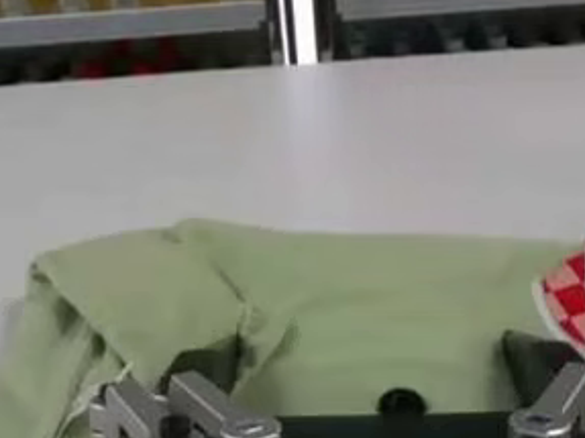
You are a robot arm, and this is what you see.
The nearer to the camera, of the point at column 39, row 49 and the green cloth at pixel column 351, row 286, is the green cloth at pixel column 351, row 286.
